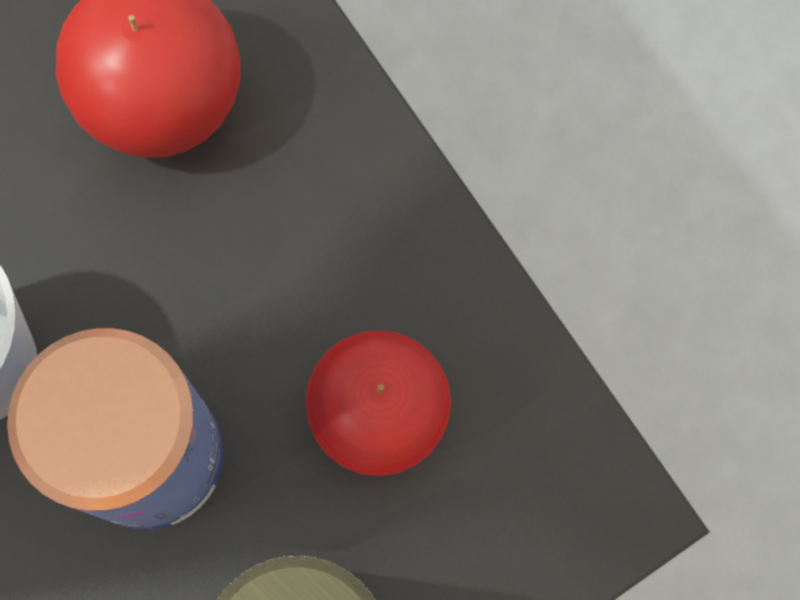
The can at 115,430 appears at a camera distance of 43 cm.
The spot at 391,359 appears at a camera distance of 51 cm.
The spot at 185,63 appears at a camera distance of 52 cm.
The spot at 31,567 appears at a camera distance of 54 cm.
